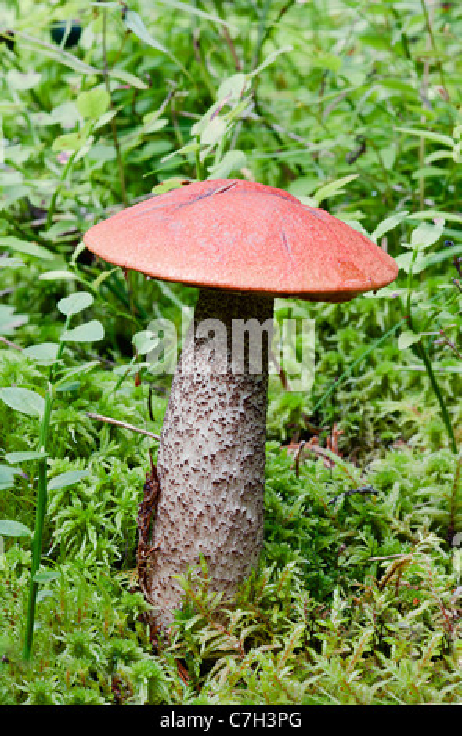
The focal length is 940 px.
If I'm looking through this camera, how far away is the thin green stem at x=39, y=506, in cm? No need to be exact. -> 31 centimeters
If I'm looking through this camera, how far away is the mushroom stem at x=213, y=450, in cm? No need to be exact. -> 35 centimeters
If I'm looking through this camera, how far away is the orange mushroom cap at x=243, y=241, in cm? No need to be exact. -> 31 centimeters
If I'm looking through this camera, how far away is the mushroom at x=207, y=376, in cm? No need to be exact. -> 35 centimeters
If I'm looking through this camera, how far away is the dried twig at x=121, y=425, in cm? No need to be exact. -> 42 centimeters
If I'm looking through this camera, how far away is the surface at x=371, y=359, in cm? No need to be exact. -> 55 centimeters
